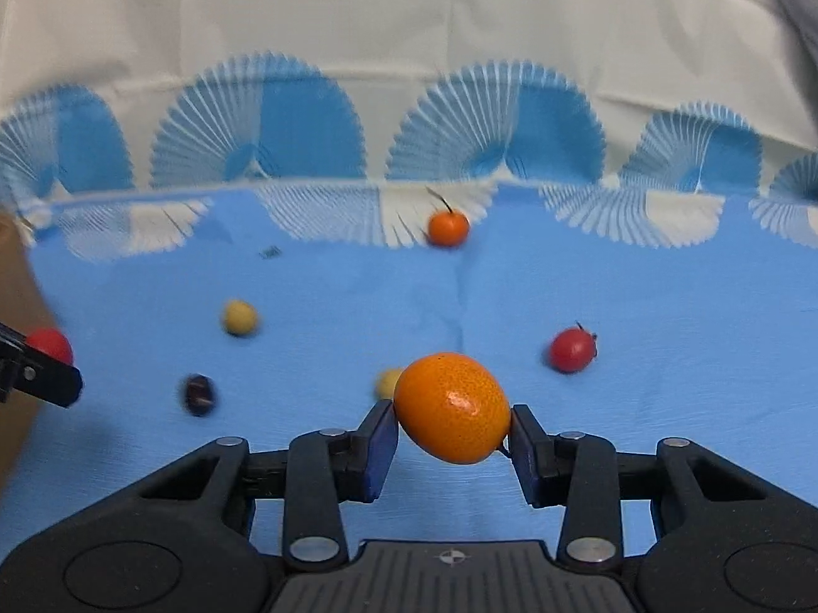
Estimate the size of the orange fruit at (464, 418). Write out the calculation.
Actual size: about 3.6 cm
Edges: (407, 366), (496, 448)
Size in pixels = sqrt((496 - 407)^2 + (448 - 366)^2) = 121 px
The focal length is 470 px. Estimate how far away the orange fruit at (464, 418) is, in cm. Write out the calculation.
Depth = focal length * actual size / size in pixels = 470 * 3.6 / 121 = 14.0 cm
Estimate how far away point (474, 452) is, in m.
0.129
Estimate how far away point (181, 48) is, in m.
0.420
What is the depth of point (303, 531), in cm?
6.2
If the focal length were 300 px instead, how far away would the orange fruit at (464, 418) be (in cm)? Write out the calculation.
Depth = focal length * actual size / size in pixels = 300 * 3.6 / 121 = 8.9 cm
